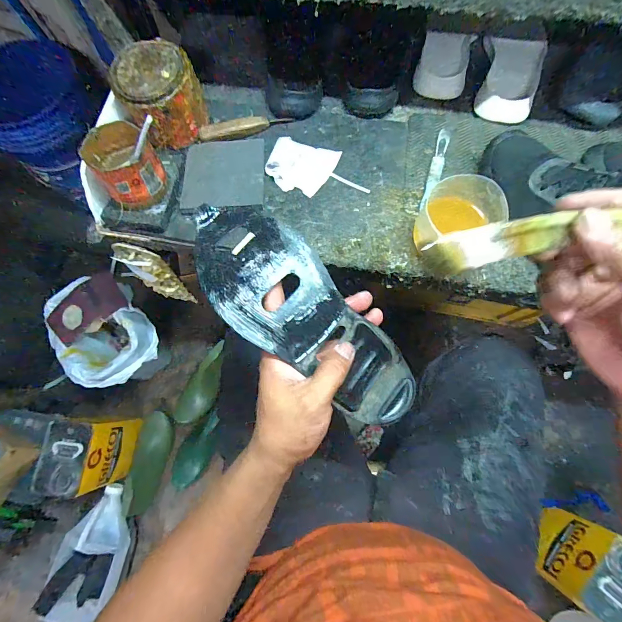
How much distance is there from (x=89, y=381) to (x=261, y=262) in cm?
73.1

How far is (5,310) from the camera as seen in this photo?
845 mm

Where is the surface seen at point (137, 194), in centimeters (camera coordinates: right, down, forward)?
(-22.9, -15.4, 43.8)

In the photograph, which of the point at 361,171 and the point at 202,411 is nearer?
the point at 361,171

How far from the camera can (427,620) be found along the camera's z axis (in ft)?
0.83

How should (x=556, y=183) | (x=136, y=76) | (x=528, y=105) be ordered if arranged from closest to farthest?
(x=556, y=183), (x=136, y=76), (x=528, y=105)

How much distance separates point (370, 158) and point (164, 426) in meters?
0.90

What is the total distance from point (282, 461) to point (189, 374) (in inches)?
32.56

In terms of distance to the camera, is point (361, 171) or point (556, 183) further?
point (361, 171)

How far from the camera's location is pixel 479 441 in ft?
1.50

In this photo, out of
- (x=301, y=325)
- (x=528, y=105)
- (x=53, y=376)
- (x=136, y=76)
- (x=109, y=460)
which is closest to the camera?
(x=301, y=325)

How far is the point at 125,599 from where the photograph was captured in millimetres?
280

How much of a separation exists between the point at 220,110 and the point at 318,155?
7.03 inches

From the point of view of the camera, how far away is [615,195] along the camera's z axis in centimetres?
19.6

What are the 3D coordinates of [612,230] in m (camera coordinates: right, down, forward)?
(0.169, -0.045, 0.187)

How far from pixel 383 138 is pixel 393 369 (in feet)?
1.19

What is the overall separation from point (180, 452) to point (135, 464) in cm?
12.1

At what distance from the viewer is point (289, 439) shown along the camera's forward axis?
0.850 ft

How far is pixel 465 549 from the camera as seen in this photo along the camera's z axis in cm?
40.2

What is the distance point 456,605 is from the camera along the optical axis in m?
0.27

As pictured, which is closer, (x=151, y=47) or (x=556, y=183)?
(x=556, y=183)

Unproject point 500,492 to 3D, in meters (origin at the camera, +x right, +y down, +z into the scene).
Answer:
(0.244, 0.234, 0.428)

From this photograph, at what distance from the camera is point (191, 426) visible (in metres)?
1.01
